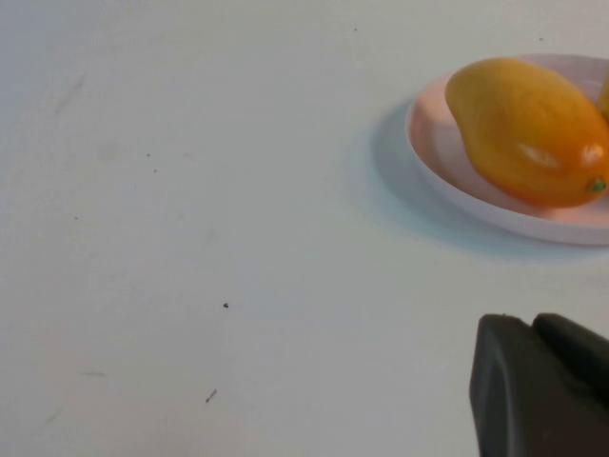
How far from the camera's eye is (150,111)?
46.7 cm

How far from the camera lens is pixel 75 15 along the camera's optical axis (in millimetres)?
651

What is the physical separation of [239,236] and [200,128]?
136 millimetres

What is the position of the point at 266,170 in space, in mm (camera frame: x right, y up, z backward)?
(-23, 44, -388)

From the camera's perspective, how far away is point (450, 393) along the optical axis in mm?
247

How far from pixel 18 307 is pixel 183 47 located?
0.328m

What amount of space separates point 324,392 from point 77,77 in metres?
0.410

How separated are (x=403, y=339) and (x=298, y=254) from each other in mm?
81

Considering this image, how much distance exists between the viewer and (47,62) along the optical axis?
563mm

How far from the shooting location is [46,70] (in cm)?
54.8

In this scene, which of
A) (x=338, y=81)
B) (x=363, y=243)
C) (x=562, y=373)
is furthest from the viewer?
(x=338, y=81)

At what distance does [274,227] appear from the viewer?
0.343 m

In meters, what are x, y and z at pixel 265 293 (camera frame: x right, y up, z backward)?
(-0.018, -0.030, -0.303)

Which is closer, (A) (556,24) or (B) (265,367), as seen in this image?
(B) (265,367)

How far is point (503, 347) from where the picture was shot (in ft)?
0.312

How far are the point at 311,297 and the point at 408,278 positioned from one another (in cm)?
5.2

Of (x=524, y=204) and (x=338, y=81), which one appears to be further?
(x=338, y=81)

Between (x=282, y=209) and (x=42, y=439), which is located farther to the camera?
(x=282, y=209)

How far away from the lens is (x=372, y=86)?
45.6cm

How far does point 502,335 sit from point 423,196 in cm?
25.4

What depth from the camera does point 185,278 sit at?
0.319m

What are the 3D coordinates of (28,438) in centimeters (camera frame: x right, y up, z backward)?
(-12.0, -8.9, -25.5)

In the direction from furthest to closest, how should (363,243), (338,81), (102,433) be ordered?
(338,81)
(363,243)
(102,433)
